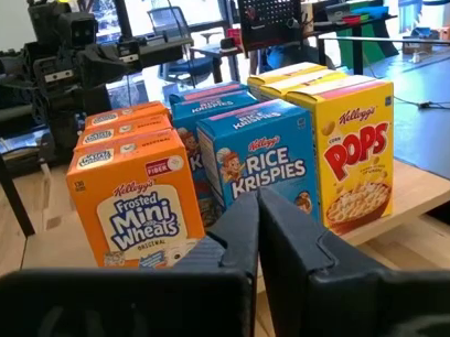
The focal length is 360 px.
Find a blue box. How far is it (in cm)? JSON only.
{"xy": [257, 149], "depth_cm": 23.9}
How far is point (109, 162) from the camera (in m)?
0.215
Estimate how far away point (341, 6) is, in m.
3.061
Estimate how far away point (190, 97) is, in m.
0.327
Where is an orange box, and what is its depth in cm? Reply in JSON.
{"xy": [113, 131], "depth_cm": 27.1}
